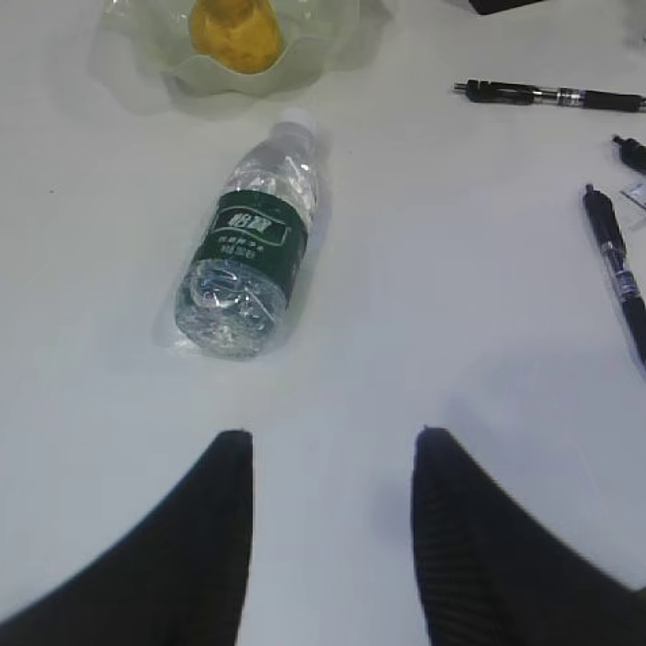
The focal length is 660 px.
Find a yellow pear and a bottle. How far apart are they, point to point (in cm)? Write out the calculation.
Yellow pear: pixel (235, 33), depth ≈ 49.6 cm
Bottle: pixel (233, 296), depth ≈ 36.1 cm
Offset in the image plane ≈ 19.7 cm
Depth offset = 49.6 − 36.1 = 13.5 cm
Distance = √(offset in the image plane² + depth offset²) = √(19.7² + 13.5²) = 23.9 cm
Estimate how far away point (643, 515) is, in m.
0.329
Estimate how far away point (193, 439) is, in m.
0.370
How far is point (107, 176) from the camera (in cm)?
49.4
